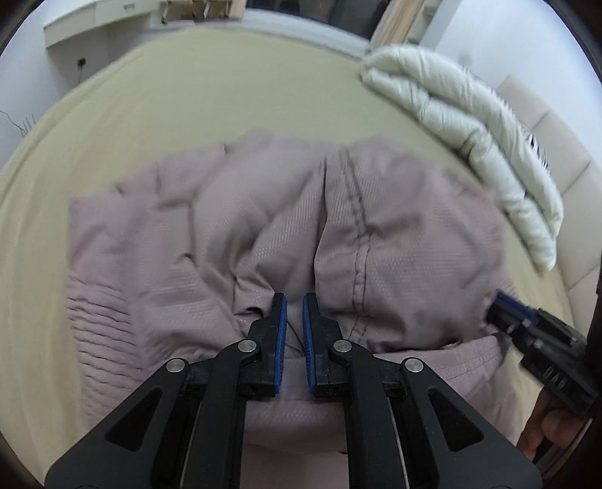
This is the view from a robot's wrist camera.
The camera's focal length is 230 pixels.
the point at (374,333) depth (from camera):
115 millimeters.
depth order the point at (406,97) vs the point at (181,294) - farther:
The point at (406,97).
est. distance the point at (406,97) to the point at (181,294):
809 millimeters.
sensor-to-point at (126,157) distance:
213 millimeters.
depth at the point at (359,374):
63 millimeters.
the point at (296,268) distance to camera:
127 millimeters.
